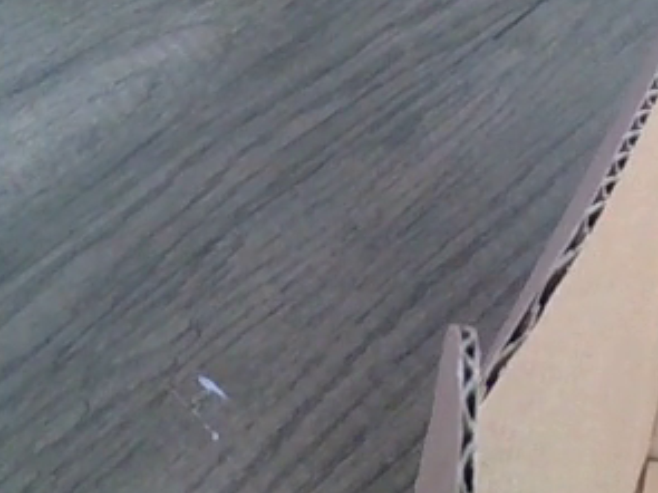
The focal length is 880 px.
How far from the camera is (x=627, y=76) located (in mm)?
371

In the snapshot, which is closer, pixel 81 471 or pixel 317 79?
pixel 81 471

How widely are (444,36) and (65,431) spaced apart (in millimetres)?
218

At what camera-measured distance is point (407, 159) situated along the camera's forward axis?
1.151 feet

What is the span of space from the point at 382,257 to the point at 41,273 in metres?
0.124

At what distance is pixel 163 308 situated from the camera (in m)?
0.323

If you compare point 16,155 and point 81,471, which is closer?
point 81,471

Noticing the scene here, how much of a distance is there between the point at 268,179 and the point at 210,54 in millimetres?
61

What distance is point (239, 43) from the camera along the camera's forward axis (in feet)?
1.215

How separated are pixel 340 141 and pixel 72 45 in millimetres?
113

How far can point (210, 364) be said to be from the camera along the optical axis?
314 mm

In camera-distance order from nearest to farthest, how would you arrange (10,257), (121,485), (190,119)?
(121,485) → (10,257) → (190,119)

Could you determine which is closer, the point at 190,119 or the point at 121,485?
the point at 121,485

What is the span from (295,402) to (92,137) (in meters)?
0.131

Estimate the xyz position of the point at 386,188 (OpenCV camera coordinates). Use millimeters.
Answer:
(23, -22, 345)

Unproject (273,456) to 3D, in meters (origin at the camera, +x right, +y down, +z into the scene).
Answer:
(-0.019, 0.073, 0.302)

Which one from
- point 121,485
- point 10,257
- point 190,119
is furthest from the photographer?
point 190,119

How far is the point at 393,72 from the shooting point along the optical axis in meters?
0.367

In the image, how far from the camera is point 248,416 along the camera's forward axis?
0.307 m

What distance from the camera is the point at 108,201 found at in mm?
339

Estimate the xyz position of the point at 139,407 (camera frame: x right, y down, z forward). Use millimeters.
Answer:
(-65, 56, 308)

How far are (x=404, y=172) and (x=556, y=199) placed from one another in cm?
6.2

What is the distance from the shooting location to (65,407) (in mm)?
307
